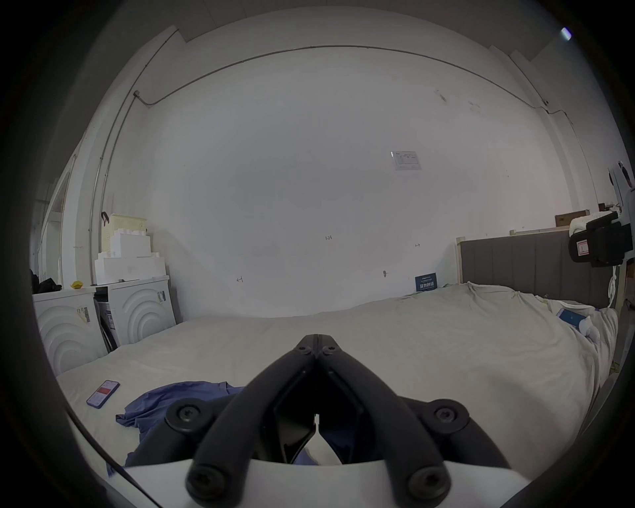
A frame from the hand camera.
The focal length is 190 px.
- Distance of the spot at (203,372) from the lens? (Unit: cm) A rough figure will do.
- Approximately 47 centimeters
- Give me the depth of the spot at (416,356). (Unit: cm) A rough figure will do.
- Approximately 46 centimeters
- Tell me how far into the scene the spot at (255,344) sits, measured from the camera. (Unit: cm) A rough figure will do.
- Approximately 72 centimeters
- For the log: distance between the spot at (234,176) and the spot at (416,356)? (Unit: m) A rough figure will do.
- Approximately 1.49 meters
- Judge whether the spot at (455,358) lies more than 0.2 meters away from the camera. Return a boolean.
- True
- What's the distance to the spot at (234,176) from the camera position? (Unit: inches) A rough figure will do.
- Approximately 48 inches
